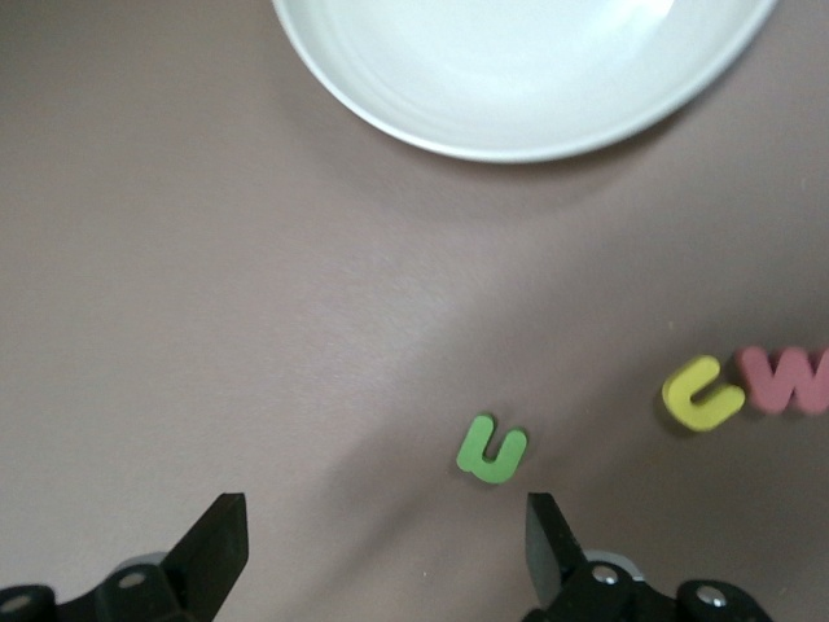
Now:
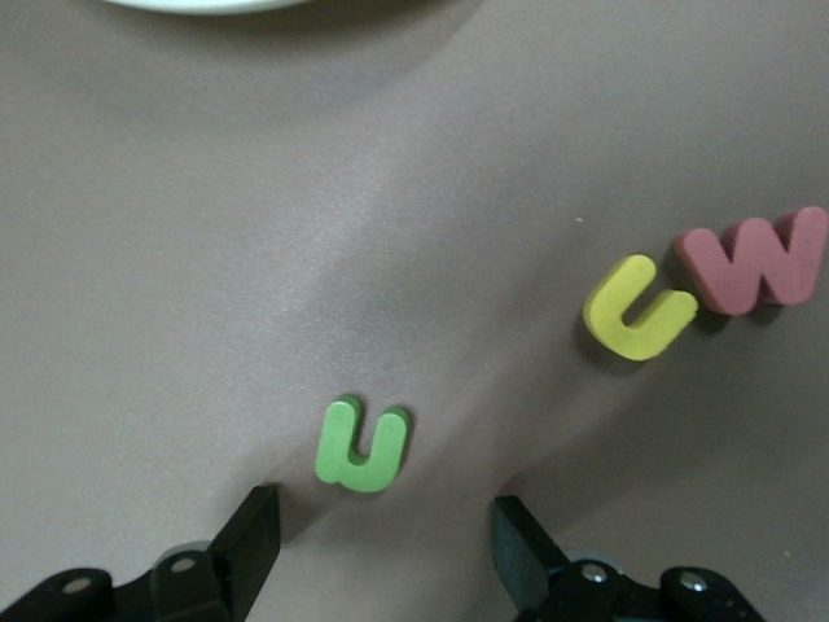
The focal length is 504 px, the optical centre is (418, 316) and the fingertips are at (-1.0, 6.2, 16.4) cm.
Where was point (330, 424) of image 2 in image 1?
[474, 430]
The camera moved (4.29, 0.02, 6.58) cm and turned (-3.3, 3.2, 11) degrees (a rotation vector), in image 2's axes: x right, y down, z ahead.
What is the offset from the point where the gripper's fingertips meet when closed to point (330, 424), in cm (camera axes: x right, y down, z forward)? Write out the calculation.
Same point in image 1: (474, 430)
Lens distortion: small
Without the rotation = (474, 430) rotated by (3.3, -3.2, -11) degrees = (463, 390)
Parallax in x = 463 - 330 = 133 px
Pixels from centre = 463 - 418 = 45 px
Depth = (focal length * move right - pixels from centre * move ahead) / parallax = (504 * 4.29 - 45 * 6.58) / 133 = (2162.16 - 296.1) / 133 = 1866.06 / 133 = 14.0 cm
Right of the camera = (x - centre x) * depth / focal length = (330 - 418) * 14.0 / 504 = -2.4 cm
Down from the camera = (y - centre y) * depth / focal length = (424 - 316) * 14.0 / 504 = 3.0 cm
From the fingertips = (right, down, depth) - fingertips = (-2.4, 3.0, 14.0) - (-1.0, 6.2, 16.4) = (-1.4, -3.2, -2.4) cm
Between the fingers? no
